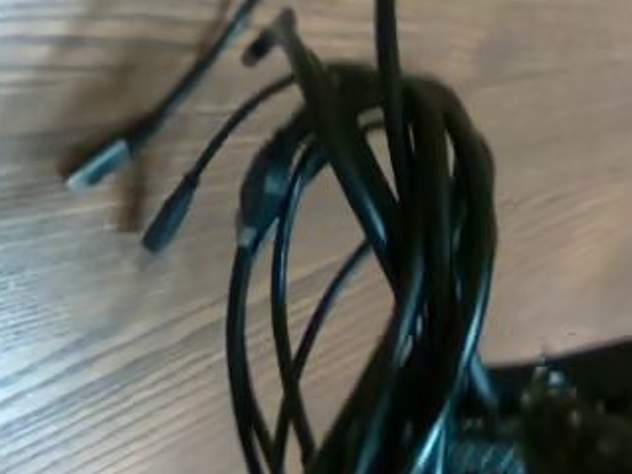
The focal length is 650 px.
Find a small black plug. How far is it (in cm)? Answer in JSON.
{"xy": [165, 225], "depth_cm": 28.4}
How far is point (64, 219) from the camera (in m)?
0.26
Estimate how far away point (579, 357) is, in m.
0.14
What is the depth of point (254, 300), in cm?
32.9
